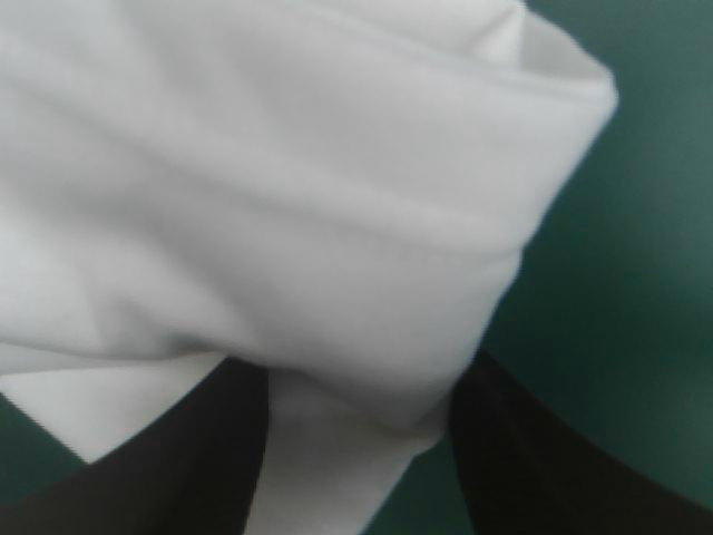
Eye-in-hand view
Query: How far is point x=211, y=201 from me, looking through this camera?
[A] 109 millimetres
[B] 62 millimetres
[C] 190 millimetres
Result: [A]
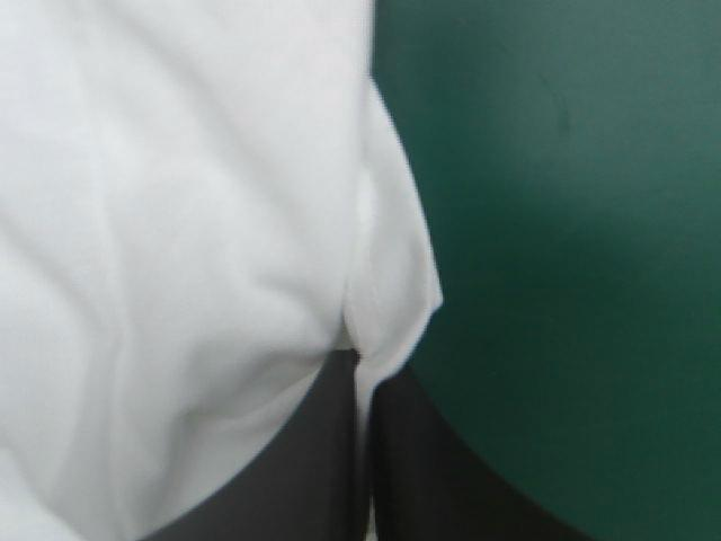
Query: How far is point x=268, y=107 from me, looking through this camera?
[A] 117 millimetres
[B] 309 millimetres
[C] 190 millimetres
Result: [A]
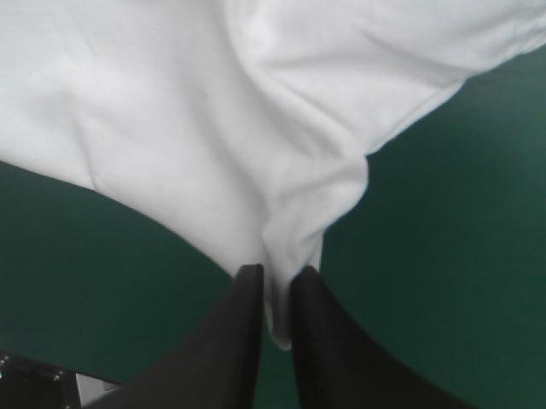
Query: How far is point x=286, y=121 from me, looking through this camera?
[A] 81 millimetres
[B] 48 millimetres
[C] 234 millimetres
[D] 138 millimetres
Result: [D]
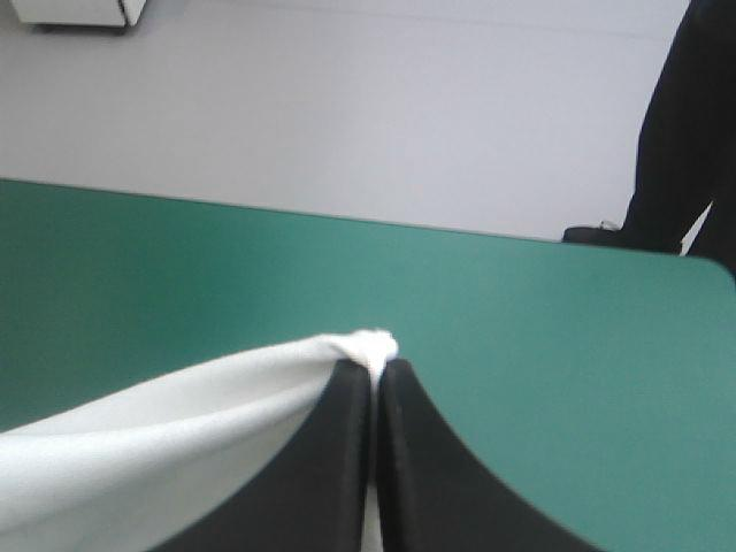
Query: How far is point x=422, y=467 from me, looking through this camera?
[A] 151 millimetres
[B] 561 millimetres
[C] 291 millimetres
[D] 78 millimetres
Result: [D]
